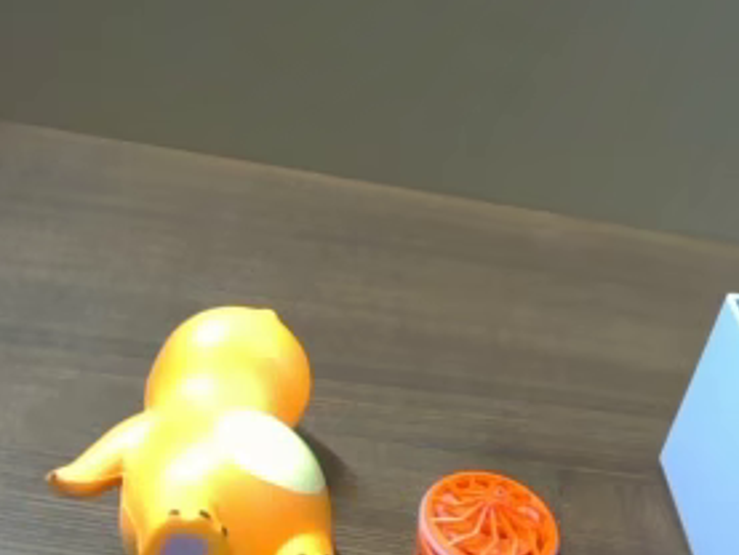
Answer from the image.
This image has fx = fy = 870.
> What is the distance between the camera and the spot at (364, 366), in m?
~0.429 metres
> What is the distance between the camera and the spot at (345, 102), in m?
~0.604 metres
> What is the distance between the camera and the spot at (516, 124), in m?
~0.603 metres
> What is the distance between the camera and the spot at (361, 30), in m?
~0.578 metres
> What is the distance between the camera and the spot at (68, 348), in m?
~0.407 metres
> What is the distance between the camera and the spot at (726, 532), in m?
~0.317 metres
